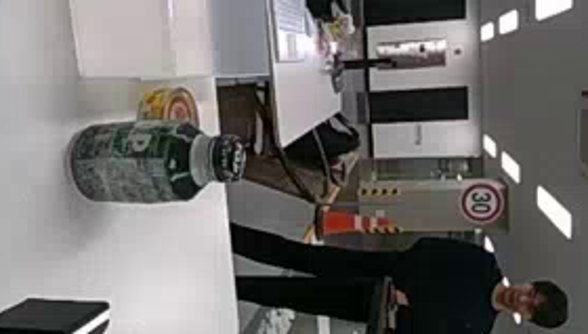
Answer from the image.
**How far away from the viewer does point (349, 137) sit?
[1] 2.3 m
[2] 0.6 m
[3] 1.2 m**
[1] 2.3 m

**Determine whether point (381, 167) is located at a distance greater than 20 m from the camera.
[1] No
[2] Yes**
[1] No

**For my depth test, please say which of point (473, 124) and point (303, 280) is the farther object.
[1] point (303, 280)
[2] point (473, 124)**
[2] point (473, 124)

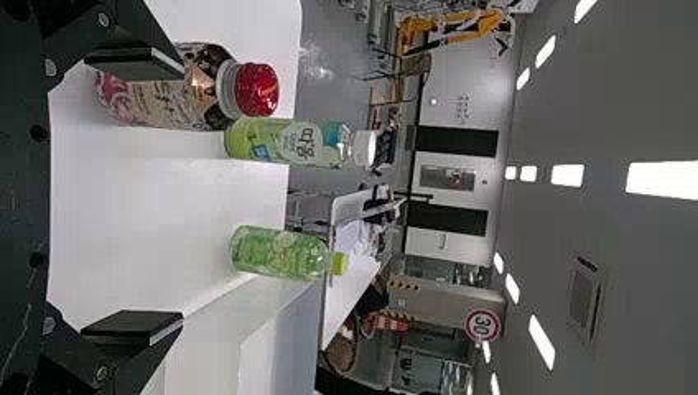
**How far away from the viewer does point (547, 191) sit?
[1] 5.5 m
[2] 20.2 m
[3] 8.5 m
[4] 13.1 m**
[1] 5.5 m

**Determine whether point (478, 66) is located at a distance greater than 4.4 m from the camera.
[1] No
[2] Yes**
[2] Yes

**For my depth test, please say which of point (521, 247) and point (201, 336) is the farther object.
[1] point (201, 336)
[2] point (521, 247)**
[2] point (521, 247)

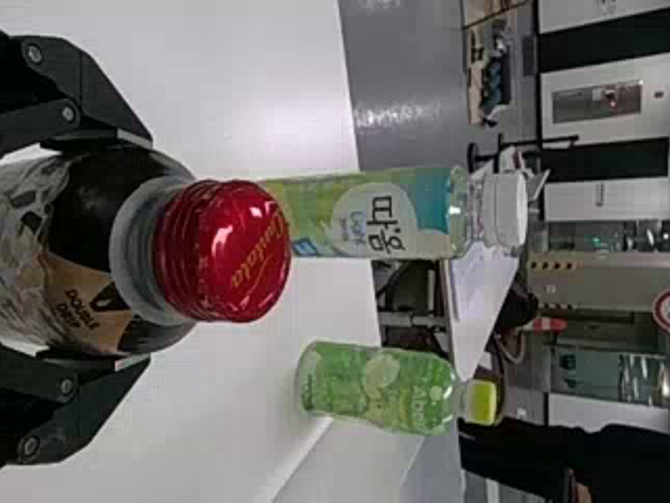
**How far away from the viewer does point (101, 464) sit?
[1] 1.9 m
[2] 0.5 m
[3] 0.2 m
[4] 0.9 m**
[3] 0.2 m

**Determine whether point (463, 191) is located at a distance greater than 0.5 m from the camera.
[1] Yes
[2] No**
[2] No

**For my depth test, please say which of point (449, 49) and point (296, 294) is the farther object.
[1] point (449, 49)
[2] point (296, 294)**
[1] point (449, 49)

